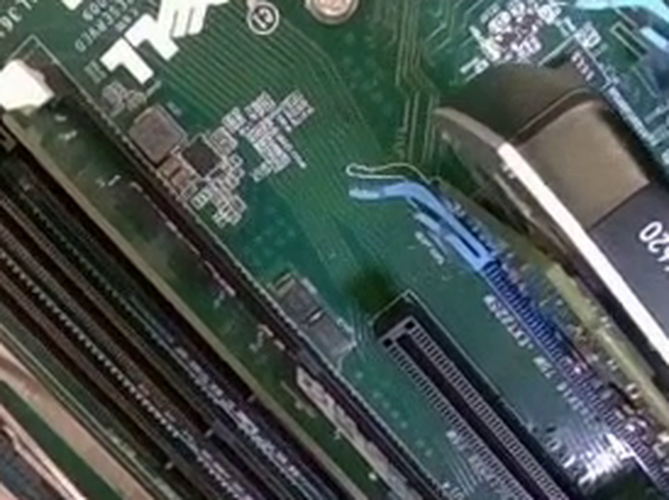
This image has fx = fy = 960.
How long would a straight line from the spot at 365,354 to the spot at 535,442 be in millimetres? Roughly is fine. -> 36mm.
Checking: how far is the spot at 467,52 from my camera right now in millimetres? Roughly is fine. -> 167mm.
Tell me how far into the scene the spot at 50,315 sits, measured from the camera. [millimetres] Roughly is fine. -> 167mm.
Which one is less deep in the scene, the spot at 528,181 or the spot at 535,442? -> The spot at 528,181.
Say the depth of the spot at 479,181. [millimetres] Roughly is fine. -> 140mm.
